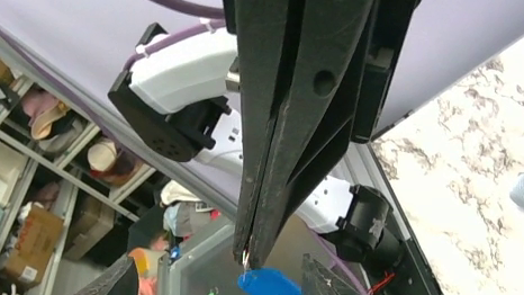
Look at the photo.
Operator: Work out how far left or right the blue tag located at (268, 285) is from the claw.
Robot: Right: 0.8 inches.
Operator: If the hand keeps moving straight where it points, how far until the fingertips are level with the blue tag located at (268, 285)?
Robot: 0.8 inches.
